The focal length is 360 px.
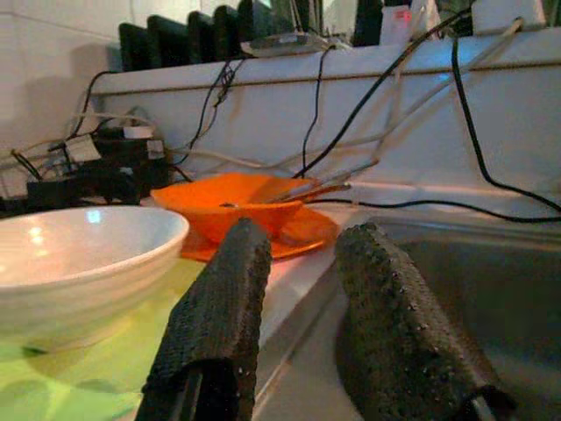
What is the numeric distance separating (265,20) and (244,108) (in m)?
0.18

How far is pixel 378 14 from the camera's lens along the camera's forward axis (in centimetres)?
53.4

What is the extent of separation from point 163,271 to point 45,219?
13.2cm

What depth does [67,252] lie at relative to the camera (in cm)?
27.8

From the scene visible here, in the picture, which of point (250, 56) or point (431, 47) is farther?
point (250, 56)

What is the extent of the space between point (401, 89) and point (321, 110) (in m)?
0.12

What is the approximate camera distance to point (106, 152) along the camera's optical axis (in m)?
0.63

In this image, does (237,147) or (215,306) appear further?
(237,147)

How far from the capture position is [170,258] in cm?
22.5

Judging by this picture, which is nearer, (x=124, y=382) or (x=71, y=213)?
(x=124, y=382)

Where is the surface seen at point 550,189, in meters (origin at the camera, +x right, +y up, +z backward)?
(0.342, 0.020, -0.440)

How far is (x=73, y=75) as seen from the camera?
71.4cm

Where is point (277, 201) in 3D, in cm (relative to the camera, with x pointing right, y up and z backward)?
(-0.4, 0.5, -42.2)

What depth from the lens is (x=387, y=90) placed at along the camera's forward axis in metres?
0.49

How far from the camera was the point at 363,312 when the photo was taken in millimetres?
79

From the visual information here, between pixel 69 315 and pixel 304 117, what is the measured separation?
44.8 cm

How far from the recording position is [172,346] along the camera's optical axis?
0.201 ft
